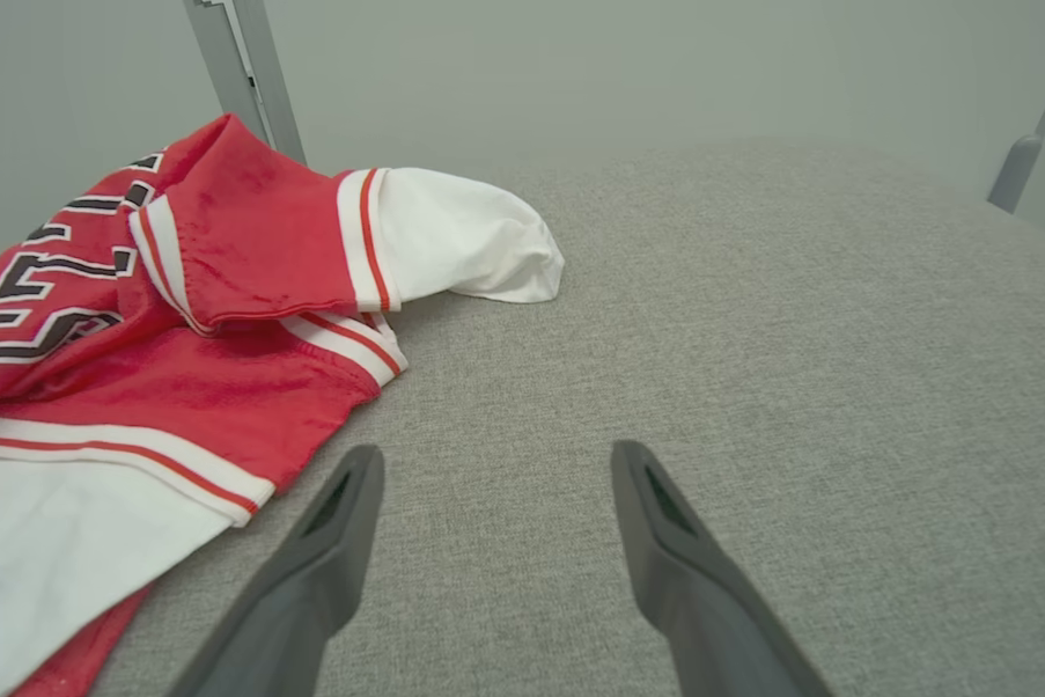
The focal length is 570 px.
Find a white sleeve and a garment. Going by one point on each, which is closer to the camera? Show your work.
White sleeve: pixel (462, 239), depth ≈ 26.3 cm
Garment: pixel (123, 389), depth ≈ 21.4 cm
Compare the depths: 21.4 < 26.3
Answer: garment
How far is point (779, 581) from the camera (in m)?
0.162
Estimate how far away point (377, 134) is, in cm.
67.9
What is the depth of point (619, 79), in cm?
66.0
